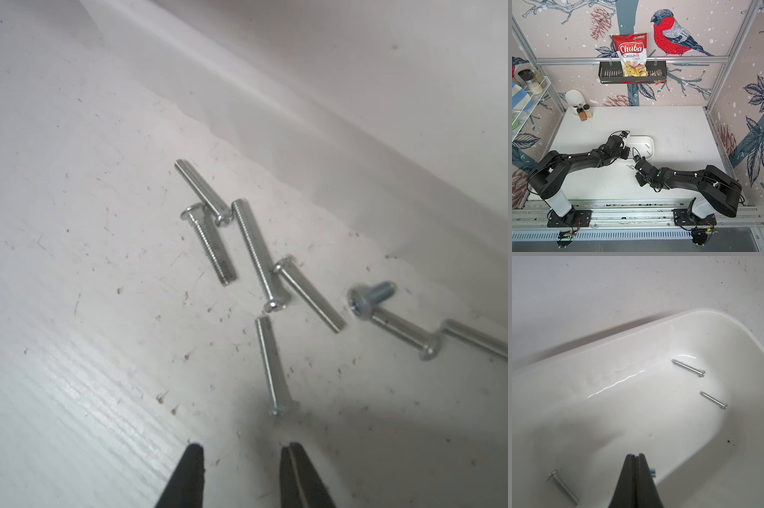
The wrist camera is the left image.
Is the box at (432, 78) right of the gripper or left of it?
right
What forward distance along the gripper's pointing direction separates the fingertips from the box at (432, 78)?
approx. 94 millimeters
